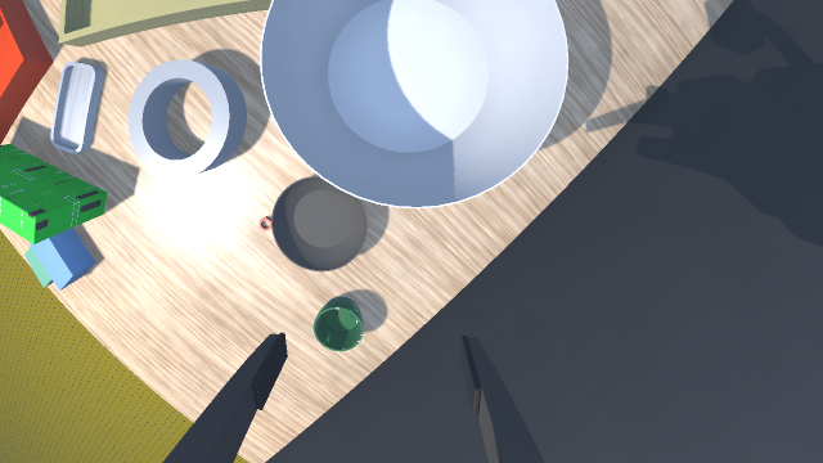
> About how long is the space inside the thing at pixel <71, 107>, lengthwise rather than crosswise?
9.1 cm
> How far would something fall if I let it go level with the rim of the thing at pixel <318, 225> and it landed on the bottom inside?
2.3 cm
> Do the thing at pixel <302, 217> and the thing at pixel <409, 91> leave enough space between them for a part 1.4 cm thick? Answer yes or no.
yes
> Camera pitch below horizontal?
75 deg
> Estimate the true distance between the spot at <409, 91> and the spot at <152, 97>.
24.7 cm
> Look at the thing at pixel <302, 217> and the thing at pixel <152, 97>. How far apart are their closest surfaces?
6.6 cm
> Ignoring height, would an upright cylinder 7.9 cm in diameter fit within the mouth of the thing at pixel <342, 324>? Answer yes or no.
no
